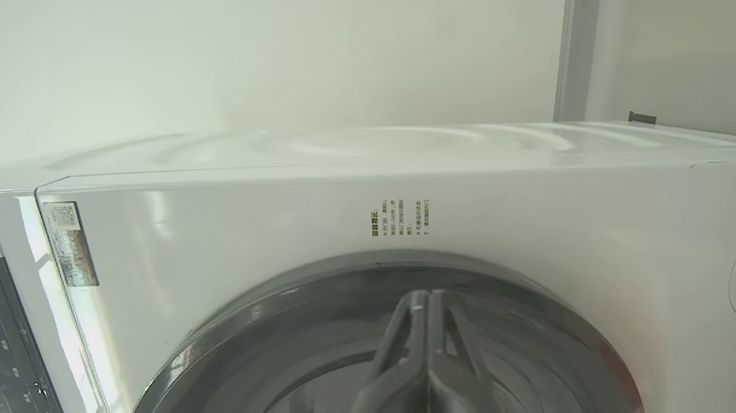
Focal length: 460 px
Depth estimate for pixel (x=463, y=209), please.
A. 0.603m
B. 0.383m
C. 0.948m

B. 0.383m

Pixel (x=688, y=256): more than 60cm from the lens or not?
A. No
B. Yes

A. No

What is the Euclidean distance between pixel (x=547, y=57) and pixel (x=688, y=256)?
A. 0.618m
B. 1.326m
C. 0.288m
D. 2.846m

A. 0.618m

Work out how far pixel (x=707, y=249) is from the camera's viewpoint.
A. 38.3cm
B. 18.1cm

A. 38.3cm

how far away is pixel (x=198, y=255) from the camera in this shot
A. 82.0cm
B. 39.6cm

B. 39.6cm

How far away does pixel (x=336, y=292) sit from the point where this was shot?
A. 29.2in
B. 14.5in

B. 14.5in

